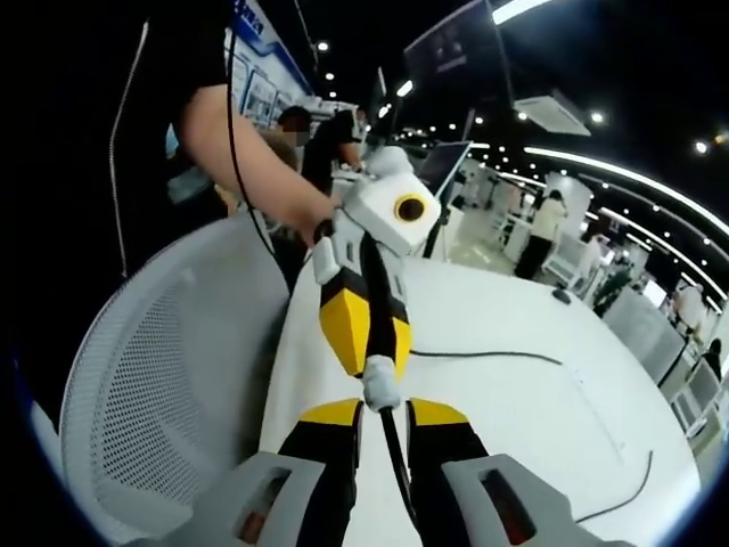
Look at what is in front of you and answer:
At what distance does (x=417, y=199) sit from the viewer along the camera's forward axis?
19.5cm

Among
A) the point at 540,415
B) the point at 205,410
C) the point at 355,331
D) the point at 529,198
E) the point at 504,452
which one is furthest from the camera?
the point at 529,198

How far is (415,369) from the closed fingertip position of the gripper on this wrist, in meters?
0.235

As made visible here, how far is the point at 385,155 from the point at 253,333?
278mm

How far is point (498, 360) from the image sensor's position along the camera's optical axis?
1.302 feet

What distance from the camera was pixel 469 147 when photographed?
56.5 cm

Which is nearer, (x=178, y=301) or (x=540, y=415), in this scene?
(x=178, y=301)

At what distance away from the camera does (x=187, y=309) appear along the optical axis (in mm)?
197

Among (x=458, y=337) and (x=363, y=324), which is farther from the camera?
(x=458, y=337)

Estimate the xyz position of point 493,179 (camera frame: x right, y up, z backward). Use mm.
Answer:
(3141, 2712, -5341)

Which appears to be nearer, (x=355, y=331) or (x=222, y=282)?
(x=355, y=331)

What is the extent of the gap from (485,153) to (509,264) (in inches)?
127.90

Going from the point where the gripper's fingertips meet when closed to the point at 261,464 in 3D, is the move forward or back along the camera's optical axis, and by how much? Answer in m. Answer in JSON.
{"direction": "back", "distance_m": 0.076}

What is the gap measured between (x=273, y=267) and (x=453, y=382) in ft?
1.169

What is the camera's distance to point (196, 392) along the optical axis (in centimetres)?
17.1

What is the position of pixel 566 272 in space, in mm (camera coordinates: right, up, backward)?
(1930, 102, -1848)

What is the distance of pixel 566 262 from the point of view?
78.63 inches

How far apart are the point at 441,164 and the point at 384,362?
2.423 feet

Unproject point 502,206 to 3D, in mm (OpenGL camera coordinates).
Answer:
(3232, 1910, -5211)

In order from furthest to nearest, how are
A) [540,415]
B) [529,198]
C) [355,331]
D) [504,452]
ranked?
[529,198] > [540,415] > [504,452] > [355,331]

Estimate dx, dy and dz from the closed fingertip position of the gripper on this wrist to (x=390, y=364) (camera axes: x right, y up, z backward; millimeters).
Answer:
(5, 16, -7)

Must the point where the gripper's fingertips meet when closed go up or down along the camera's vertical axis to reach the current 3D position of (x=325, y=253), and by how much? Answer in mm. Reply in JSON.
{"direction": "up", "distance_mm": 82}

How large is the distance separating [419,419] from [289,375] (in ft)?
0.796

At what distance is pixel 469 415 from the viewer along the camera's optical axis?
28.1cm

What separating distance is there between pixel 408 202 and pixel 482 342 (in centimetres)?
35.9

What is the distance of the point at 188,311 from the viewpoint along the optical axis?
19.8cm

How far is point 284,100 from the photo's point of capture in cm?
266.1
